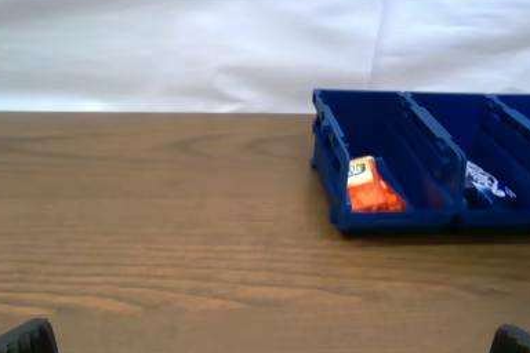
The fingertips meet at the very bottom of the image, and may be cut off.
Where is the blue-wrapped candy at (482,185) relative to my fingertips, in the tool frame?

right by 0.184 m, down by 0.111 m, forward by 0.313 m

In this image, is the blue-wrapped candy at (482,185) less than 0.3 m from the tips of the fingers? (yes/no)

no

